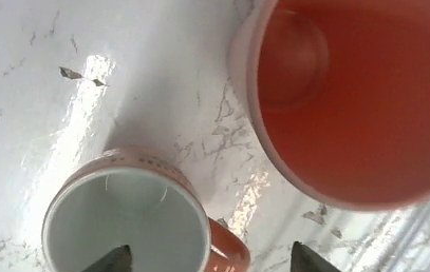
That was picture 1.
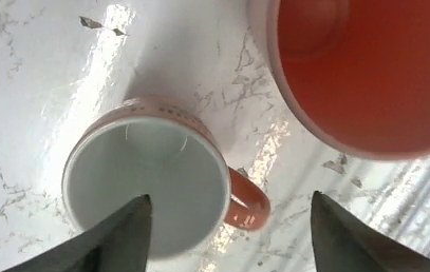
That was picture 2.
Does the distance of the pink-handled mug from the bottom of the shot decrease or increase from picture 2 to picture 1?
Decrease.

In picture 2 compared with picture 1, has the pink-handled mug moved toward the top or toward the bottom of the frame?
Toward the top.

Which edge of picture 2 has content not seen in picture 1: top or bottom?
Bottom.

